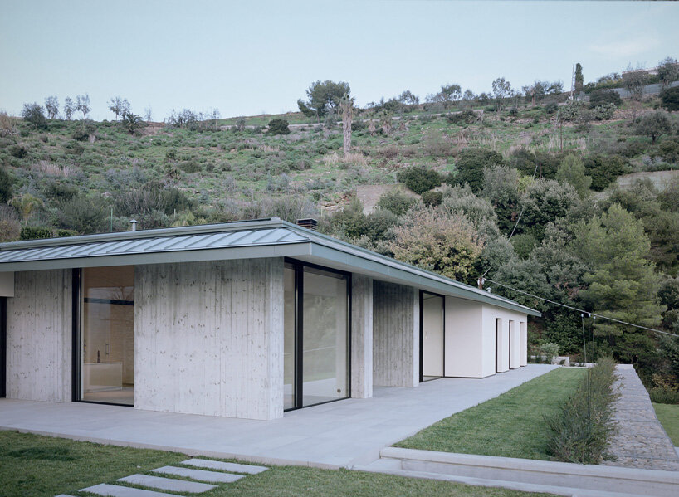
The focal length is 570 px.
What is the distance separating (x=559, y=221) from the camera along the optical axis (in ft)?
115

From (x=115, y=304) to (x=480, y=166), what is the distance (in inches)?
1505

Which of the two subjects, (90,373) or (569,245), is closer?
(90,373)

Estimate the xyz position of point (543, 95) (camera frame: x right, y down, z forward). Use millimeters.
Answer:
(26418, -19908, 73500)

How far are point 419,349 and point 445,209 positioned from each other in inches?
894

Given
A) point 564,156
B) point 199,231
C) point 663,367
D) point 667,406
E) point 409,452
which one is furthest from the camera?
point 564,156

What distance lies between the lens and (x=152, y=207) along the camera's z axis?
3519 centimetres

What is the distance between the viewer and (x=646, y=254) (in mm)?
29422

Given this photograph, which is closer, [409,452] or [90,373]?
[409,452]

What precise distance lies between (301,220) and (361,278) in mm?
1904

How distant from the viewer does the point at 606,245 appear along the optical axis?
28.8 m

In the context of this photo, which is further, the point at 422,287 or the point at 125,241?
the point at 422,287

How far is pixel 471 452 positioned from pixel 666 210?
36046 millimetres

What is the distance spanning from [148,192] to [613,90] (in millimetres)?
57852

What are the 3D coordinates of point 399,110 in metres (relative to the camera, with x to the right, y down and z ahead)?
(8.02, -18.36, 75.56)

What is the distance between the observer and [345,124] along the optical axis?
5762cm

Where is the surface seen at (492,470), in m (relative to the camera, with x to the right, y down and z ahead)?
(1.54, 2.23, 5.69)

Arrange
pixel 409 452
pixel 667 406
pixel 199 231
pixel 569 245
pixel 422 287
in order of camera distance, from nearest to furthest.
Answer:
pixel 409 452 → pixel 199 231 → pixel 422 287 → pixel 667 406 → pixel 569 245

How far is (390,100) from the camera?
78.1 metres

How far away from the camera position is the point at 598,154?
45375 millimetres

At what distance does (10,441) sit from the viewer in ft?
22.3

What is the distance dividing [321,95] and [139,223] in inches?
1798

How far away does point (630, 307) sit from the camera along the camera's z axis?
27.2 m
